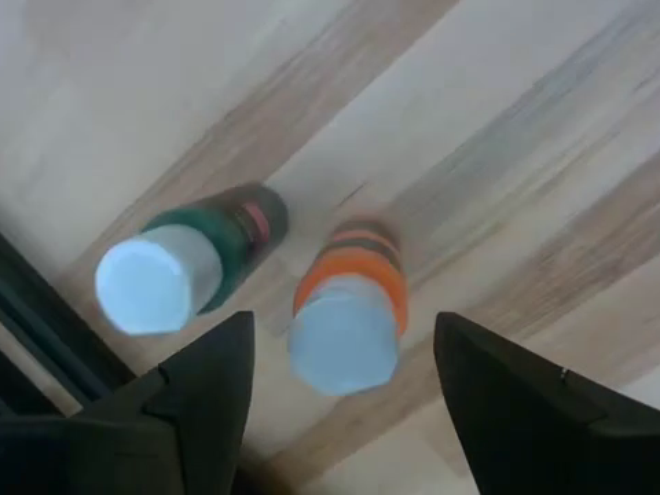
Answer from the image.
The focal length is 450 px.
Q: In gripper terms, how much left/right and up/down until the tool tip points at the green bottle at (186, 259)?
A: 1.6 inches left, then 0.6 inches up
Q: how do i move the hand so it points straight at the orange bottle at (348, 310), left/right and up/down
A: 0.1 inches left, then 0.2 inches up
